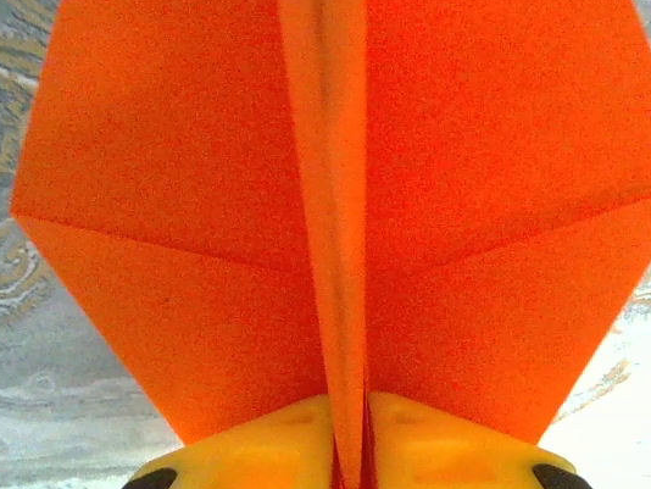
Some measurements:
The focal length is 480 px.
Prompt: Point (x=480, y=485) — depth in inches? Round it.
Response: 2 inches.

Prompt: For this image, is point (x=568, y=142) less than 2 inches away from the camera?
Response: Nope.

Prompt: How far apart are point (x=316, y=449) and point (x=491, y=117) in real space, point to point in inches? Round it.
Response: 2 inches.

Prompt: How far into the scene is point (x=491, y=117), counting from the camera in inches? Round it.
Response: 3 inches.

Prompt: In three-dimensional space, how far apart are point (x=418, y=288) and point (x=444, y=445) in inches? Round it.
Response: 1 inch.

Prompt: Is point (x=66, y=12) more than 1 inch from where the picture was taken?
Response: Yep.

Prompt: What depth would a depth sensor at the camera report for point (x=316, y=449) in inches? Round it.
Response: 3 inches.

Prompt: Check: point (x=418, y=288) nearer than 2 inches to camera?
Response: Nope.

